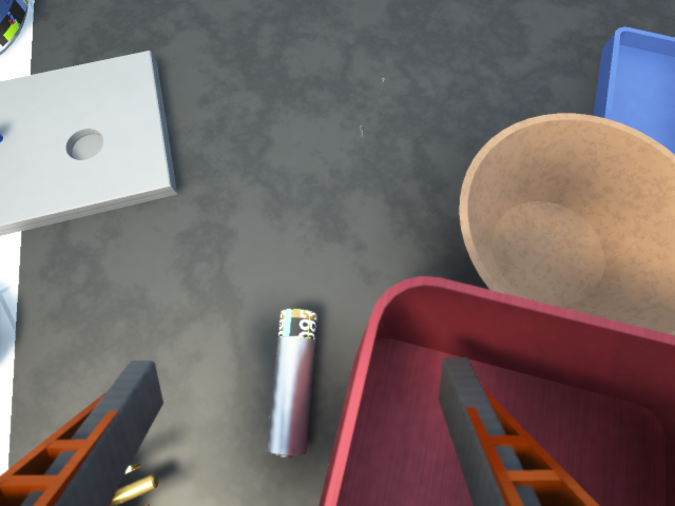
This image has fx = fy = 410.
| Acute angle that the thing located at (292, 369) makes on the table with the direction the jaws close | 86° |
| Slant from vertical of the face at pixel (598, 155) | 32° |
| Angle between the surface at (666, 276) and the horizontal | 58° |
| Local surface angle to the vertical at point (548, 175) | 34° |
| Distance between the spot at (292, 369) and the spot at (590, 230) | 140 mm |
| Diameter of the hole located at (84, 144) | 17 mm |
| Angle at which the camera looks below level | 70° |
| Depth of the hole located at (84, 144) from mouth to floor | 4 mm |
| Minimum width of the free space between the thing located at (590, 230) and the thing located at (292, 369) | 61 mm |
